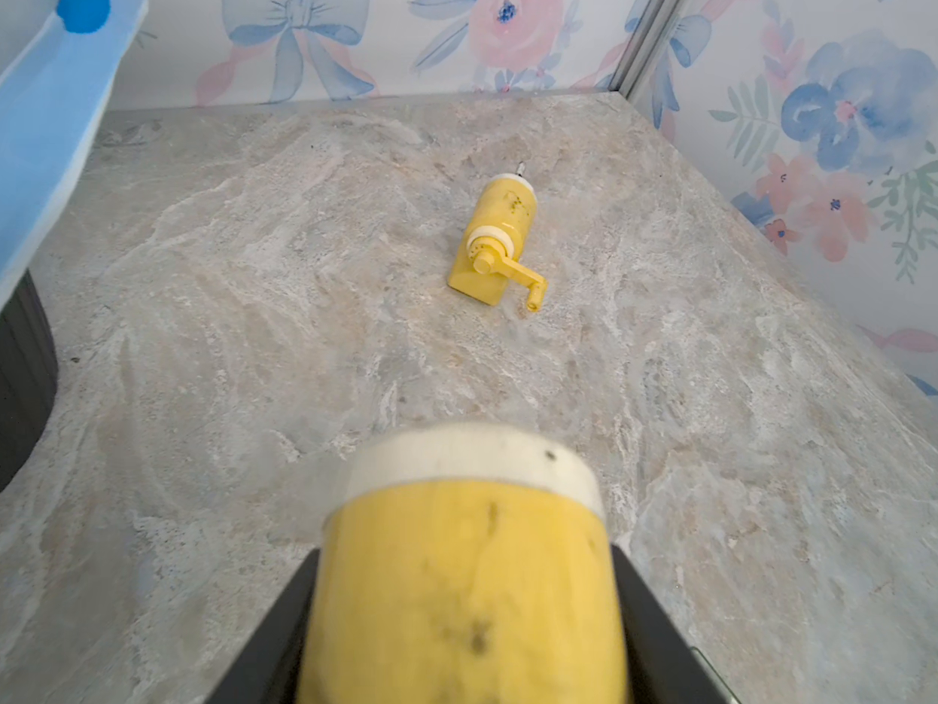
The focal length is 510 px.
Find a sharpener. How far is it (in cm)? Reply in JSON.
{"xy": [459, 601], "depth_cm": 6.2}
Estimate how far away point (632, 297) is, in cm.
48.7
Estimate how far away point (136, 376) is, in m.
0.315
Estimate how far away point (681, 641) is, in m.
0.069
